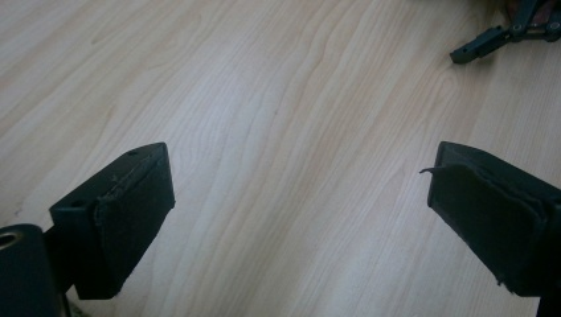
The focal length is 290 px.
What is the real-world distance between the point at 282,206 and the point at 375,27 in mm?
201

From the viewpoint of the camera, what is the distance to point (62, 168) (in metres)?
0.221

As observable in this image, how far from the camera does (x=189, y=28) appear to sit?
0.274 metres

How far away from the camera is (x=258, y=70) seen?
0.847 feet

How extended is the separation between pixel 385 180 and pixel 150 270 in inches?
7.28

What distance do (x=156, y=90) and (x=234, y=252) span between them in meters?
0.154

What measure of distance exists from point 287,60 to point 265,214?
143 mm

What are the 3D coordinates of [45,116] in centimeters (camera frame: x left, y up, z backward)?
(19.4, 3.4, -23.6)

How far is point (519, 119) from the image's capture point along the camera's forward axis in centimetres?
24.8

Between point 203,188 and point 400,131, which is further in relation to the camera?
point 400,131

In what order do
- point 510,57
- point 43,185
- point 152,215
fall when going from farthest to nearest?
1. point 510,57
2. point 43,185
3. point 152,215

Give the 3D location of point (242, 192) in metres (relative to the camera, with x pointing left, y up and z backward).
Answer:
(0.028, -0.026, -0.219)

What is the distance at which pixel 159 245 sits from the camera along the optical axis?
0.666 feet

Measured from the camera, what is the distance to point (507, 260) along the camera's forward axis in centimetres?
6.5

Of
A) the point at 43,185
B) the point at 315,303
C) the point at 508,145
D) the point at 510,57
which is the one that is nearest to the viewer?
the point at 315,303

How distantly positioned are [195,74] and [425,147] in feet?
0.679

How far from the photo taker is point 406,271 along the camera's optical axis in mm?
202

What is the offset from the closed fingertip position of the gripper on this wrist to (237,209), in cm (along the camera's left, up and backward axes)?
(4.2, -3.2, -10.1)

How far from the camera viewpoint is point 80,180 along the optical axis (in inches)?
8.56

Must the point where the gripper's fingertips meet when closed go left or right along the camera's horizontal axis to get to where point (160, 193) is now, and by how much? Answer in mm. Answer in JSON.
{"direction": "left", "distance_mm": 46}

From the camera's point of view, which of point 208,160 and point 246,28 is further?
point 246,28

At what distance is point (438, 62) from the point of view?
10.54 inches

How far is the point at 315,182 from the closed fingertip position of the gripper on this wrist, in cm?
11.2

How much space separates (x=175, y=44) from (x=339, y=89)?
157 millimetres

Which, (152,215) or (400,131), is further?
(400,131)

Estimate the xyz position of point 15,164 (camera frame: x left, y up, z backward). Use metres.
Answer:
(0.205, -0.005, -0.220)

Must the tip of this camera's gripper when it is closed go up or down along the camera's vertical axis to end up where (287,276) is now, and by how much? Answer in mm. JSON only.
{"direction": "down", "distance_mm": 76}
